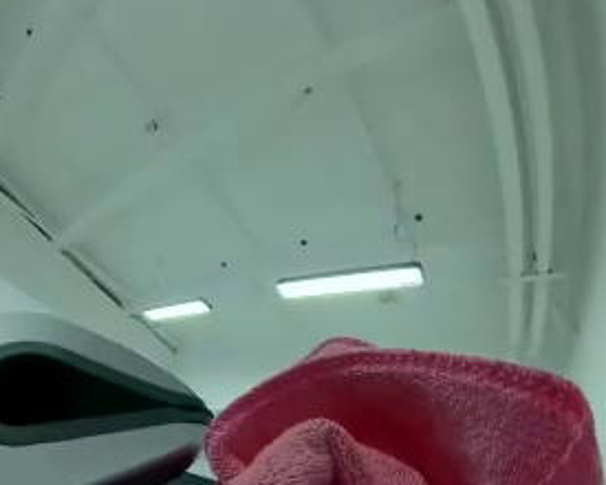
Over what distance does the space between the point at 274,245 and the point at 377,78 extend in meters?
1.621

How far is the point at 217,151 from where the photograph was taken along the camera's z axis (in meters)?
2.567

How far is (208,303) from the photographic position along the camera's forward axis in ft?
12.254

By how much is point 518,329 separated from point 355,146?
1.701 meters

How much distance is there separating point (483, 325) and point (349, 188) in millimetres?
1684

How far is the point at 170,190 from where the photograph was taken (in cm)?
291.0

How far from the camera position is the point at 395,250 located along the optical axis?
107.03 inches

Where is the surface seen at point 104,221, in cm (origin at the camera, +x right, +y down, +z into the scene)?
(-212.4, -32.5, 337.4)

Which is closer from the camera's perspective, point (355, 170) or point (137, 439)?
point (137, 439)

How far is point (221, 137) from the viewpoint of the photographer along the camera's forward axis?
2.488 m

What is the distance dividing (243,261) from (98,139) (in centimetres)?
173.2

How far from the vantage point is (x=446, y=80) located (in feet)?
6.041

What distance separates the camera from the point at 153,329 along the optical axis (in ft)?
14.842

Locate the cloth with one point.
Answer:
[433, 439]

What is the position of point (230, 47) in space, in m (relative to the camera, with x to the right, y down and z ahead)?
(-0.424, -1.240, 2.065)

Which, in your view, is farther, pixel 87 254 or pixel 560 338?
pixel 87 254

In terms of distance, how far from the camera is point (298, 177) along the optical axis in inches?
100.44

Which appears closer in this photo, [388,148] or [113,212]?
[388,148]
